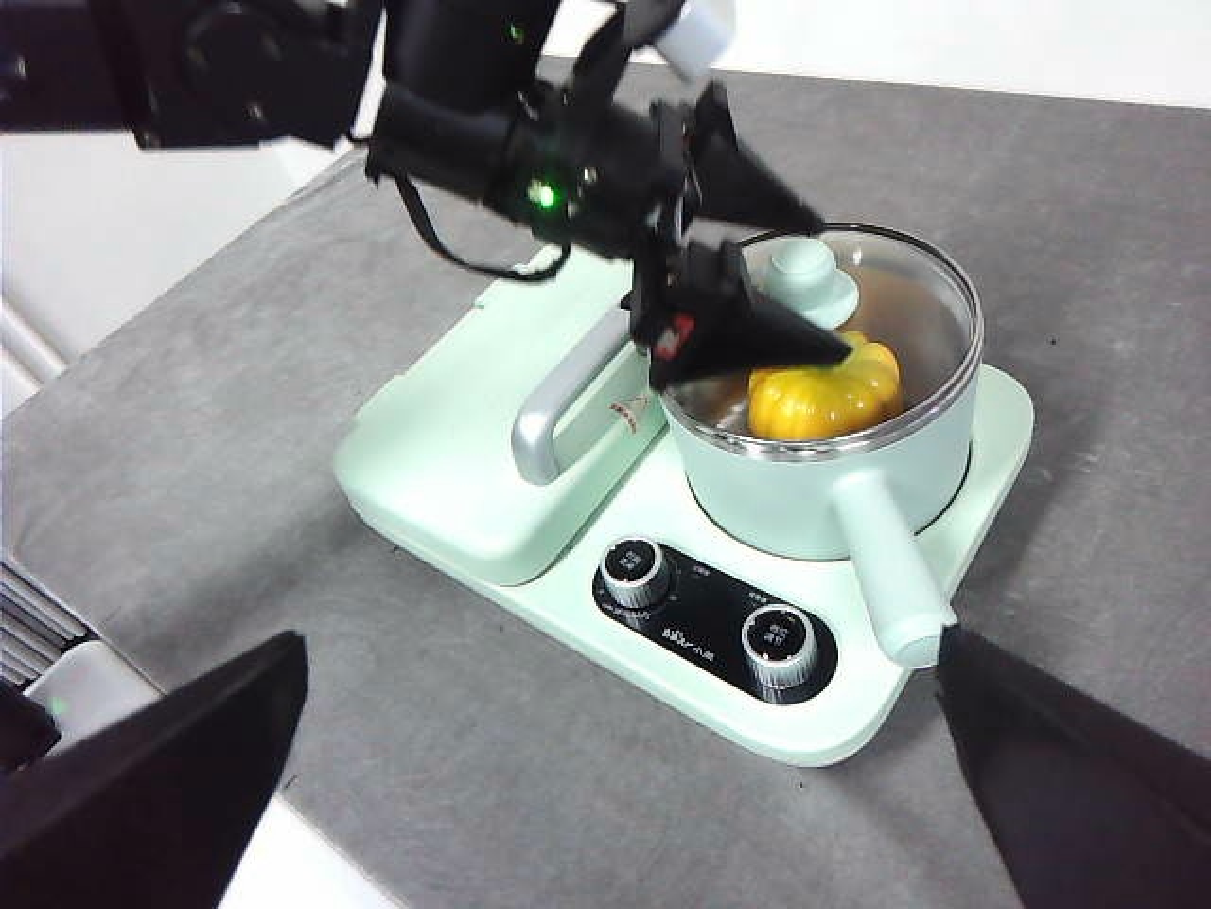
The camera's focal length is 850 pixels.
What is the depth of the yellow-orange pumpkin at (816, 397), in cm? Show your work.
Physical span ≈ 8.3 cm
Opposite edges: (748, 426), (898, 363)
Span in the image = √((898 − 748)² + (426 − 363)²) = 163 px
Depth = focal length × physical span / span in the image = 850 × 8.3 / 163 = 43.3 cm
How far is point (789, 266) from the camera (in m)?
0.39
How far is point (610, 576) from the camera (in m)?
0.43
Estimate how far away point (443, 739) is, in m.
0.48
